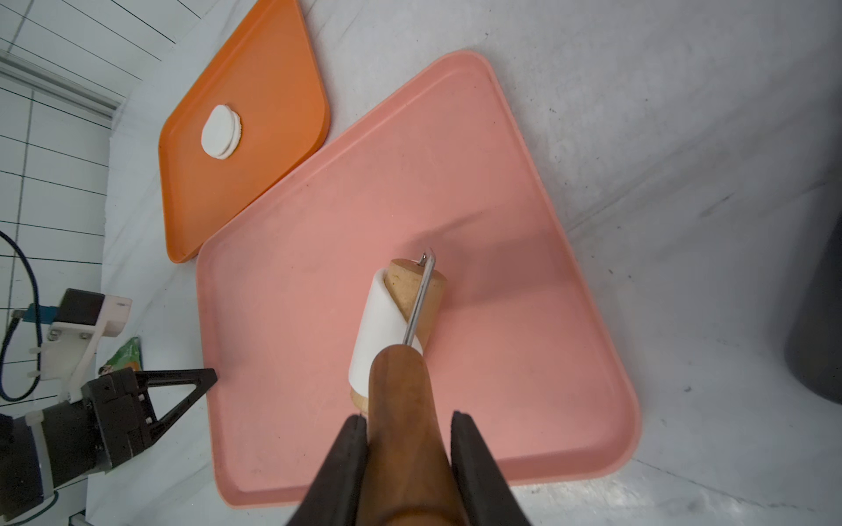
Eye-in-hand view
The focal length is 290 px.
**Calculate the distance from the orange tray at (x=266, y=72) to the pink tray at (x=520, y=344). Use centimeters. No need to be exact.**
about 39cm

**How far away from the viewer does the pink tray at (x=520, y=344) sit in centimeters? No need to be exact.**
about 19cm

